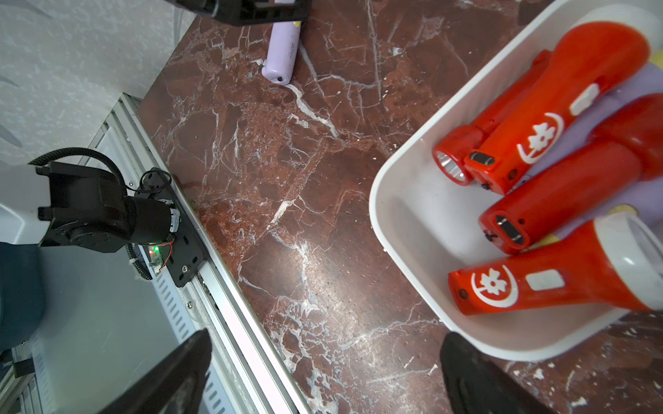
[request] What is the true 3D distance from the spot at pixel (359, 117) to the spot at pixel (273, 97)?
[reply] My estimate is 13.8 cm.
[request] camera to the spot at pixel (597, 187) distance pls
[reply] Roughly 15.0 cm from the viewpoint.
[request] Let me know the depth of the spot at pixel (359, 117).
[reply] 28.5 cm.
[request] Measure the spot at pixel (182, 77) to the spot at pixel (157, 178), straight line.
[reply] Close to 18.1 cm.
